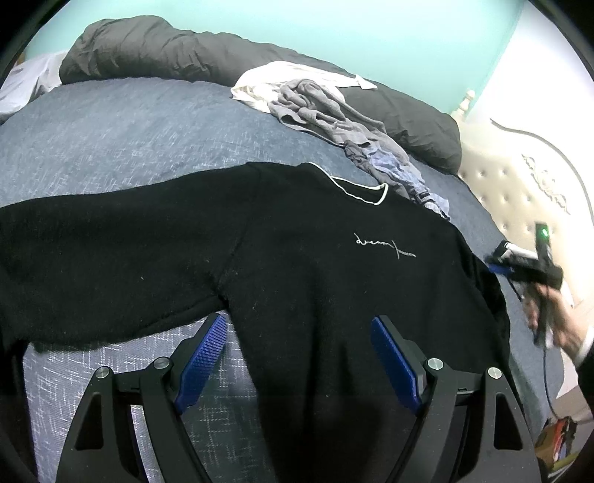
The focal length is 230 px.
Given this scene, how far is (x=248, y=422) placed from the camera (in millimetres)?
119

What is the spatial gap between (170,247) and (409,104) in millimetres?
1062

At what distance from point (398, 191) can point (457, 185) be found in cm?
74.6

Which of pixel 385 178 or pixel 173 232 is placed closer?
pixel 173 232

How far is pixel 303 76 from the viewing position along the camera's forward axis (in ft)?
1.810

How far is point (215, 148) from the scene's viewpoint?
1.000ft

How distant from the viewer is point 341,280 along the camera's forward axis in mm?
218

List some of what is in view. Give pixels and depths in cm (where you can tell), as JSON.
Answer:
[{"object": "bed", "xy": [123, 123], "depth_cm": 27.1}, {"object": "black sweater", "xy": [297, 268], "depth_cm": 20.3}, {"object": "dark duvet", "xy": [178, 48]}]

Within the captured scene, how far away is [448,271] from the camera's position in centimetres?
32.6

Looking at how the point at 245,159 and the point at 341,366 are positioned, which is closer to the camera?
the point at 341,366

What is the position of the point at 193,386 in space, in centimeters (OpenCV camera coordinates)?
(-3.9, 5.0, 6.8)

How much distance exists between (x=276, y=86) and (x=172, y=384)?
2.231ft

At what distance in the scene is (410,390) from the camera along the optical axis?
0.061 meters

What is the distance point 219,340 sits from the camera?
108 millimetres

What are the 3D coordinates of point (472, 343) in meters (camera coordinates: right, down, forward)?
(0.254, 0.133, 0.240)

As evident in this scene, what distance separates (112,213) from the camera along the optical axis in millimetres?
143

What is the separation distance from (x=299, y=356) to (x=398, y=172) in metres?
0.552
